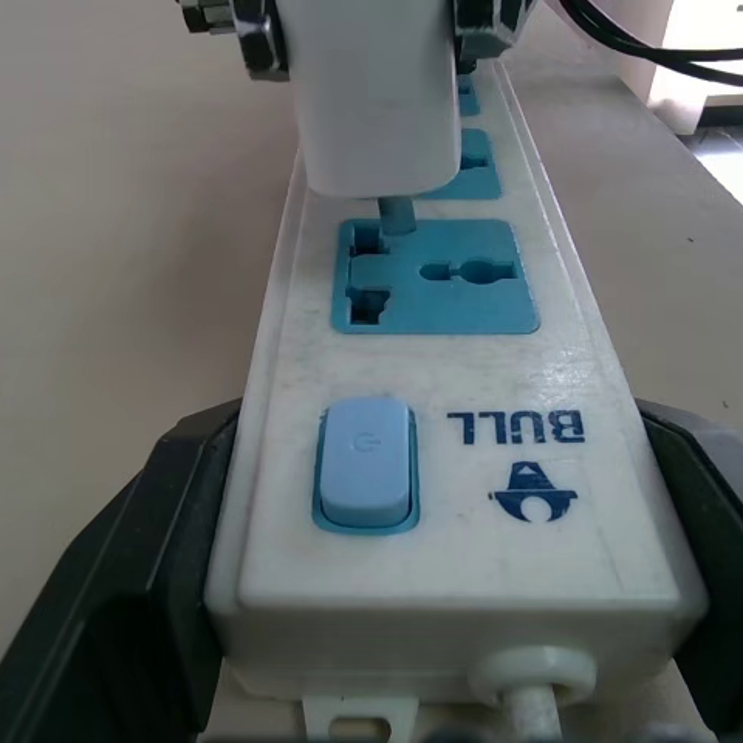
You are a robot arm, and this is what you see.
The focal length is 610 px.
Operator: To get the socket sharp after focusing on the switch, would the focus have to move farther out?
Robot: yes
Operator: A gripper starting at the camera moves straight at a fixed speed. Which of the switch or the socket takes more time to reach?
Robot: the socket
